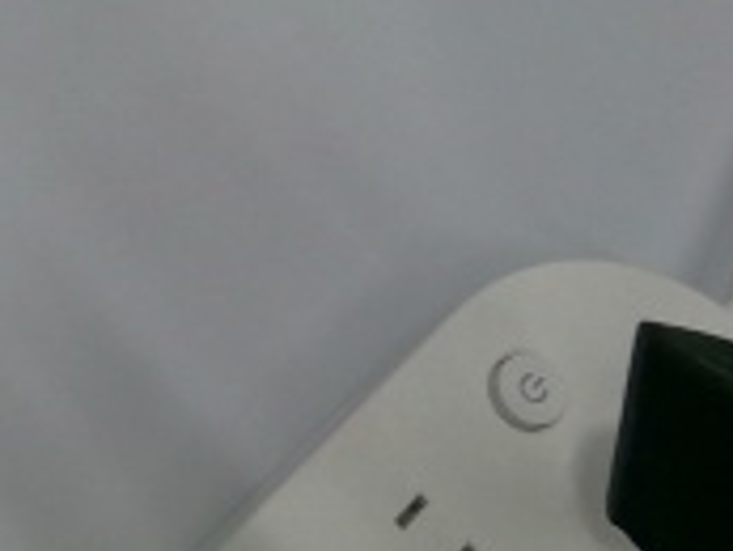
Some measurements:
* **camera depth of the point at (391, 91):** 25.1cm.
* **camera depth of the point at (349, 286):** 22.7cm.
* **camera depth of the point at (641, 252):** 25.7cm.
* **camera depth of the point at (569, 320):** 21.0cm.
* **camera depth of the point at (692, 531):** 9.4cm.
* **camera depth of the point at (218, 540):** 17.5cm.
